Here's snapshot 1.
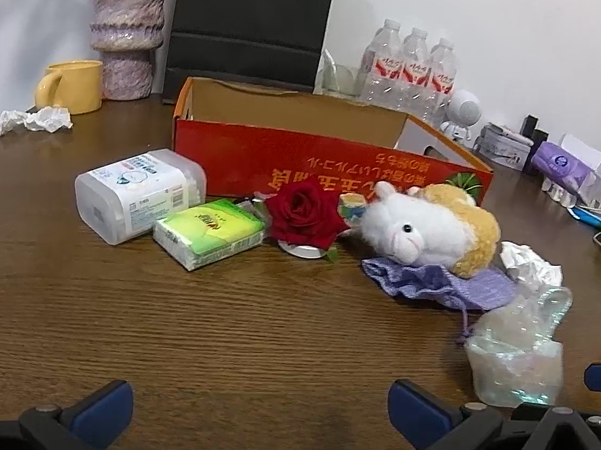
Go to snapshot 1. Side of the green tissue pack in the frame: left.
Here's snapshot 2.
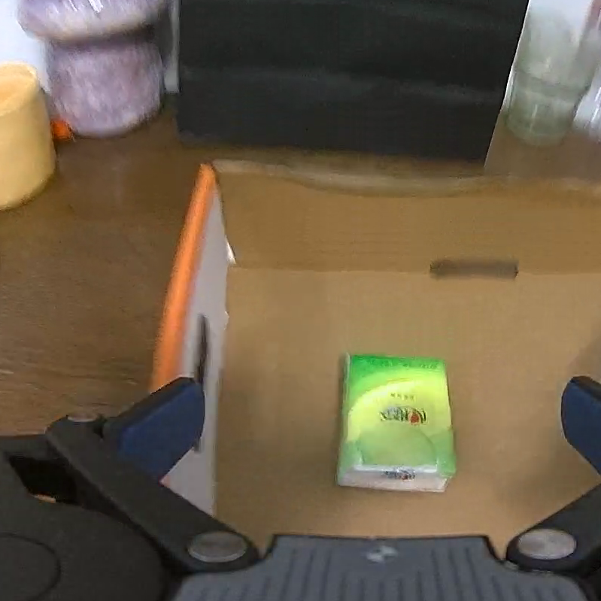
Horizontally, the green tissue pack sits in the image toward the right.
